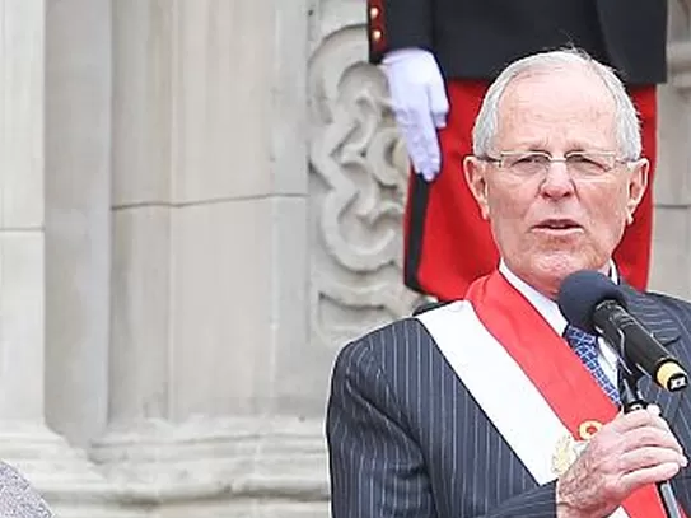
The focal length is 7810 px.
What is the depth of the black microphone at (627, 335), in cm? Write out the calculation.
Opposite edges: (559, 285), (689, 382)
Real size parallel to the image plane ~ 20.1 cm
Size in pixels = sqrt((689 - 559)**2 + (382 - 285)**2) = 162 px
Depth = focal length * real size / size in pixels = 7810 * 20.1 / 162 = 969.0 cm
